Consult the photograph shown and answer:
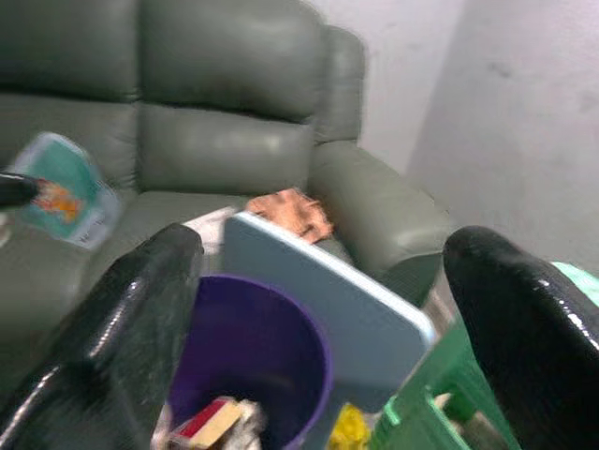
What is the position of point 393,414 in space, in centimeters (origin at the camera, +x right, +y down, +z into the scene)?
(22.2, 44.1, 86.0)

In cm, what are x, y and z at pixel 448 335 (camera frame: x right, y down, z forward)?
(30.4, 22.6, 75.1)

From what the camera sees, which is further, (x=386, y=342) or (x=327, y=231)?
(x=327, y=231)

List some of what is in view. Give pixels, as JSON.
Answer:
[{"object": "bin", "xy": [246, 349]}, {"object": "packet", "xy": [62, 191]}]

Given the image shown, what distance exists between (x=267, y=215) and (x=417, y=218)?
36.7 cm

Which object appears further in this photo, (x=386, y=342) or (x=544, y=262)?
(x=386, y=342)

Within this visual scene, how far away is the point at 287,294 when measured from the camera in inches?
20.70

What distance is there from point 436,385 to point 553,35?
0.911 metres

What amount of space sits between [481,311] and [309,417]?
39.0 cm

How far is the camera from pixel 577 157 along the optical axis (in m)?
0.873

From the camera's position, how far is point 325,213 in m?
1.031

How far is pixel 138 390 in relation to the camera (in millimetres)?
65

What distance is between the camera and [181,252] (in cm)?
8.4

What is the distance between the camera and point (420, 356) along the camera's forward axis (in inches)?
18.27

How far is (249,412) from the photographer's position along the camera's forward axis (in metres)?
0.559

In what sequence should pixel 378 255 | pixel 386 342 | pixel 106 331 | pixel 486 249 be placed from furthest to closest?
pixel 378 255, pixel 386 342, pixel 486 249, pixel 106 331

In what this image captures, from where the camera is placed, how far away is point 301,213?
3.240 ft
